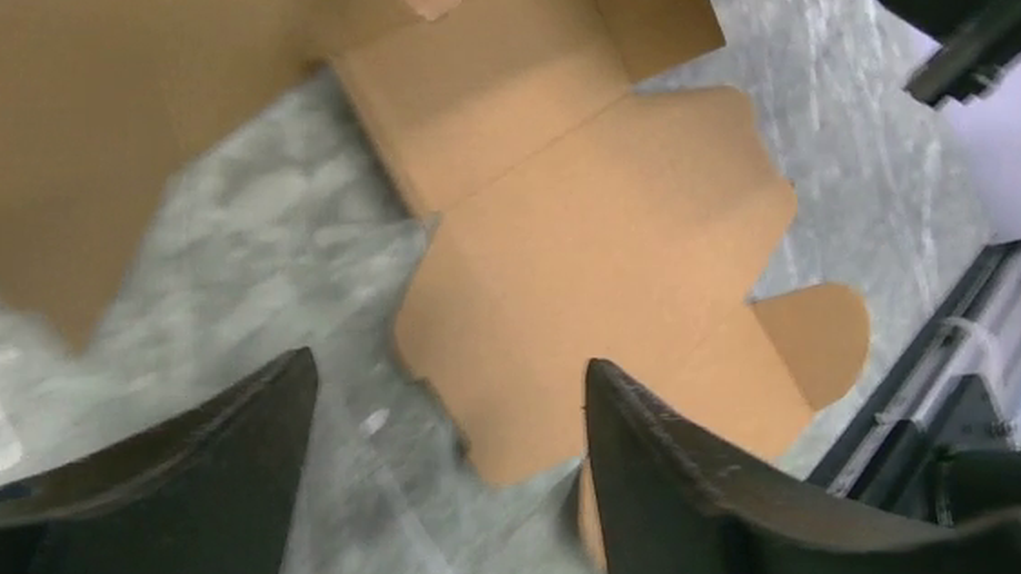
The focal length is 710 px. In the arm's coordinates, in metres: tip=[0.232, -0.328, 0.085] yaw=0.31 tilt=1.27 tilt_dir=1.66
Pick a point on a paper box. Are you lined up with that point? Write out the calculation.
Paper box: pixel (157, 28)
Spot straight below the gripper: (313, 407)
Gap right in the picture ≈ -0.063 m
Gap up in the picture ≈ 0.071 m
Picture right, in the arm's axes = (cos(yaw), sin(yaw)) = (cos(0.31), sin(0.31)) = (0.952, 0.305)
Picture up, in the arm's axes = (-sin(yaw), cos(yaw)) = (-0.305, 0.952)
Move = gap right × picture right + gap up × picture up = -0.063 × (0.952, 0.305) + 0.071 × (-0.305, 0.952) = (-0.082, 0.048) m
Goal = tip + move = (0.232, -0.328) + (-0.082, 0.048) = (0.150, -0.280) m
Length of the move = √((-0.082)² + 0.048²) = 0.095 m
Lined up (within 0.02 m)? 0.095 ≥ 0.02, so no
